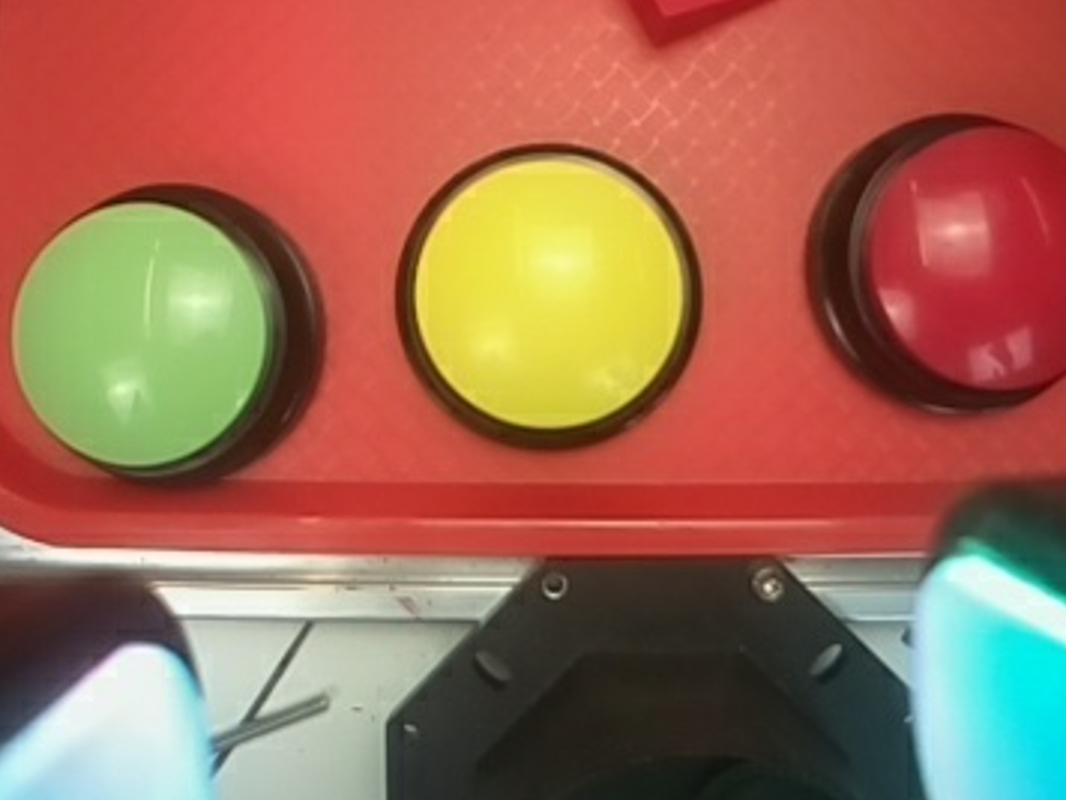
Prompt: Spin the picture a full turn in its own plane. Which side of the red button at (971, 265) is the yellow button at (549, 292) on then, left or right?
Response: left

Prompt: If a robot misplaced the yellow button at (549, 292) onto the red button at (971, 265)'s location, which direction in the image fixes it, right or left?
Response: left

